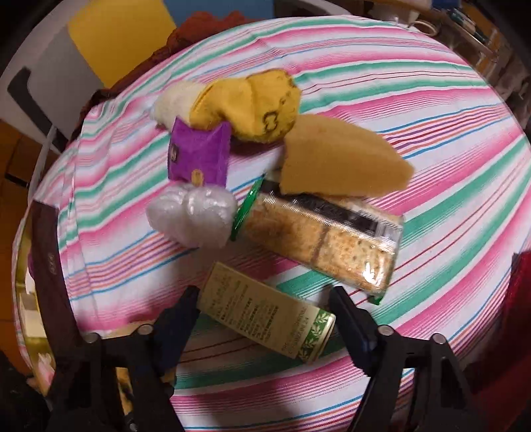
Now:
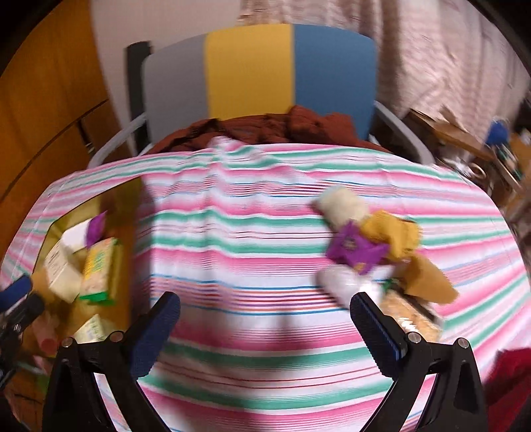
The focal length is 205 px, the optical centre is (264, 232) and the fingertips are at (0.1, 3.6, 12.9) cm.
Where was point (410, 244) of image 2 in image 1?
[266, 106]
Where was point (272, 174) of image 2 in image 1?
[126, 115]
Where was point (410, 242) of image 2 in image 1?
[266, 103]
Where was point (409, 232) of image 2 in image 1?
[258, 89]
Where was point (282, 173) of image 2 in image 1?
[134, 108]
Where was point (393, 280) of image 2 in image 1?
[266, 176]
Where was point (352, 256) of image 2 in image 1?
[180, 167]
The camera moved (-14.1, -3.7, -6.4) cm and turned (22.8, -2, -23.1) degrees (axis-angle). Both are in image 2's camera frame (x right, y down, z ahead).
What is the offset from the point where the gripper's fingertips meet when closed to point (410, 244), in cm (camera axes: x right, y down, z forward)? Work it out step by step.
In image 1: (266, 106)
Lens distortion: too large to triangulate
Depth ≈ 19.3 cm
Right of the camera ≈ 16.9 cm
Down from the camera ≈ 1.4 cm
Offset = (right, down, depth) − fingertips = (16.9, 1.4, 19.3) − (0.1, 3.6, 12.9) = (16.8, -2.2, 6.4) cm
Between the fingers? no
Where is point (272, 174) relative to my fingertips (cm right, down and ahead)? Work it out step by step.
In image 1: (126, 115)
Lens distortion: too large to triangulate
Depth ≈ 33.7 cm
Right of the camera ≈ 1.4 cm
Down from the camera ≈ -9.8 cm
Offset = (right, down, depth) − fingertips = (1.4, -9.8, 33.7) − (0.1, 3.6, 12.9) = (1.3, -13.4, 20.8) cm
Between the fingers? no
